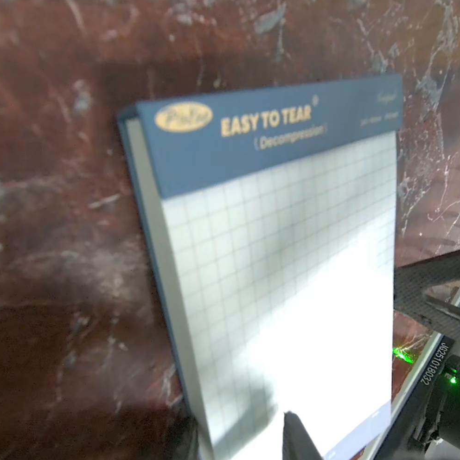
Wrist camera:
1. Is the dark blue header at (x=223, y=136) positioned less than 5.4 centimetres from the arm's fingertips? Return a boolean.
false
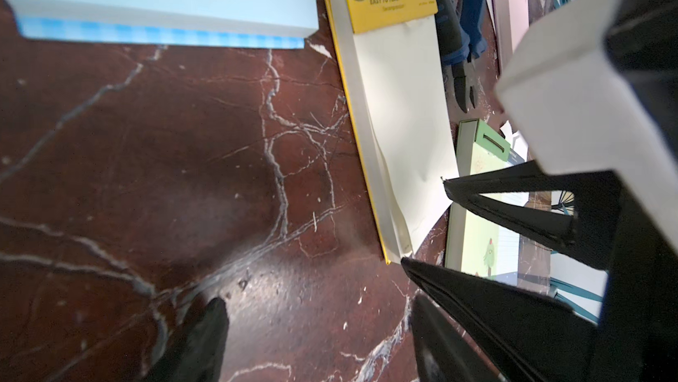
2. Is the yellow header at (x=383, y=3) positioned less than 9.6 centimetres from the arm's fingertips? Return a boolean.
false
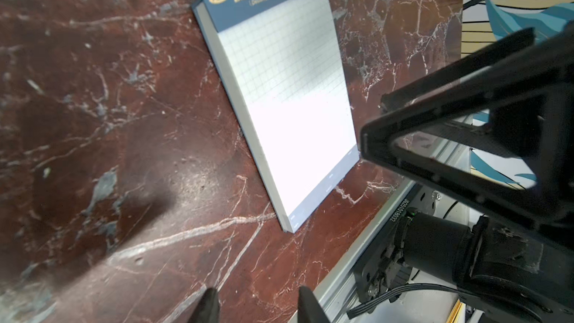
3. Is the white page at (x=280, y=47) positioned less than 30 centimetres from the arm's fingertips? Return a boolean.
true
